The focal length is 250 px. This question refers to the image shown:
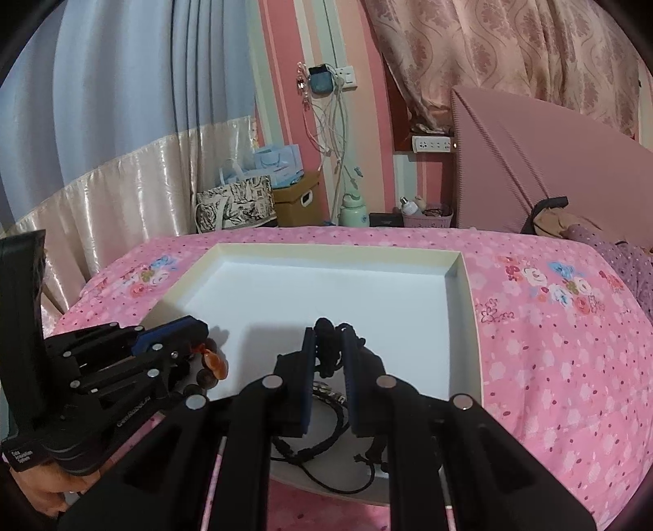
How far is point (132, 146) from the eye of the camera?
0.441 meters

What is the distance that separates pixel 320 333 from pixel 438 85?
99.1cm

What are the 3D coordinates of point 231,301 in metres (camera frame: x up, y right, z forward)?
(-0.040, -0.117, 0.291)

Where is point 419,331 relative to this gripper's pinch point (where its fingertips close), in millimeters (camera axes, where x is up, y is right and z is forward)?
(-21, 84, 87)

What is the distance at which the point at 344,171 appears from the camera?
0.967 meters

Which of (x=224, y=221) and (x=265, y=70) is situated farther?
(x=265, y=70)

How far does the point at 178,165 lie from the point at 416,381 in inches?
27.10

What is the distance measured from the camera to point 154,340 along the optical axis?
13.5cm

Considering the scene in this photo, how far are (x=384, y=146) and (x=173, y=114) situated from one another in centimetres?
74.2

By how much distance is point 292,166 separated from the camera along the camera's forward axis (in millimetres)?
930

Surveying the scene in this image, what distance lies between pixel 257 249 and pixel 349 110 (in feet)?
2.537

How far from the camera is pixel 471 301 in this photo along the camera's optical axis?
0.625 ft

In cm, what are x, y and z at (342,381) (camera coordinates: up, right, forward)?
(-9.2, 1.2, 18.9)

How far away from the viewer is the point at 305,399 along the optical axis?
74 millimetres

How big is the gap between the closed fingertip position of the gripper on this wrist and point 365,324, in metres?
0.111

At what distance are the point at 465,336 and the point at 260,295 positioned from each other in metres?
0.226

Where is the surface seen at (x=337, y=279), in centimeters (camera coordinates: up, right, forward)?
(-1.3, 1.2, 29.4)

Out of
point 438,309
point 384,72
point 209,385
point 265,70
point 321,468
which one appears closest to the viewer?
point 321,468

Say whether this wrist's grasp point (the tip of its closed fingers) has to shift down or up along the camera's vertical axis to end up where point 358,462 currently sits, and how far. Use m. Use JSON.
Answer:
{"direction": "down", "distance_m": 0.092}

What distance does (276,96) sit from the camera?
845 mm

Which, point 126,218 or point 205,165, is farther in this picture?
point 205,165

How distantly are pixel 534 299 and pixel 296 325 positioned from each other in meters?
0.255

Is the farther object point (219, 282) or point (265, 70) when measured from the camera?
point (265, 70)

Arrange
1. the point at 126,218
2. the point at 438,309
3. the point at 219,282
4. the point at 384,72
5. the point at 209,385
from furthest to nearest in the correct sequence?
the point at 384,72
the point at 126,218
the point at 219,282
the point at 438,309
the point at 209,385

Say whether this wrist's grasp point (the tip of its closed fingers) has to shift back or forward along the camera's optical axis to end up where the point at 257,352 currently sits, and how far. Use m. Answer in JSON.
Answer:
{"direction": "forward", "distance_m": 0.094}

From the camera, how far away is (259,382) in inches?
3.02

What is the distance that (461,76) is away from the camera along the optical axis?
603 millimetres
